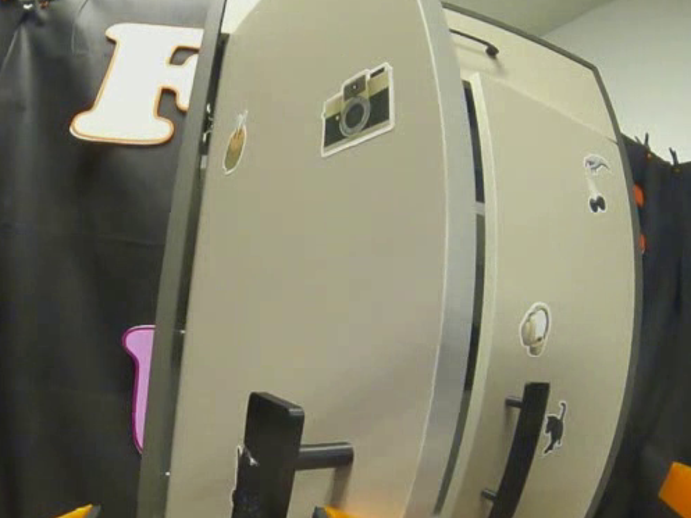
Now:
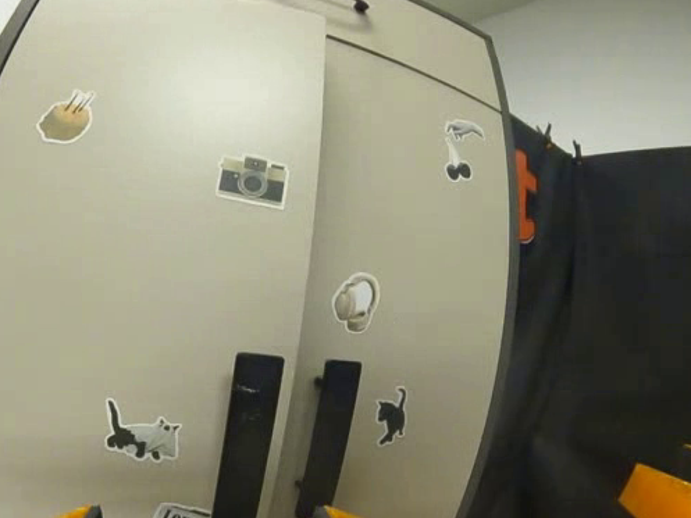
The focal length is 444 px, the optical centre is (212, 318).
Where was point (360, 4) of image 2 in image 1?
[491, 49]
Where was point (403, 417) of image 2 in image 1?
[562, 428]
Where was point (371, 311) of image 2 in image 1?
[546, 336]
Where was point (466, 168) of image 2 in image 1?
[602, 201]
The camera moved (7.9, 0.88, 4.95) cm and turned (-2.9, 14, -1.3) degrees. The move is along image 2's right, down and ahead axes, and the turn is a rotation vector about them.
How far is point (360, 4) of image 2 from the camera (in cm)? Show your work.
Match in image 1: (491, 49)
Lens distortion: too large to triangulate
Depth ≈ 30.7 cm
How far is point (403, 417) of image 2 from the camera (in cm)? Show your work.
Match in image 1: (562, 428)
Lens distortion: too large to triangulate
Depth ≈ 32.6 cm
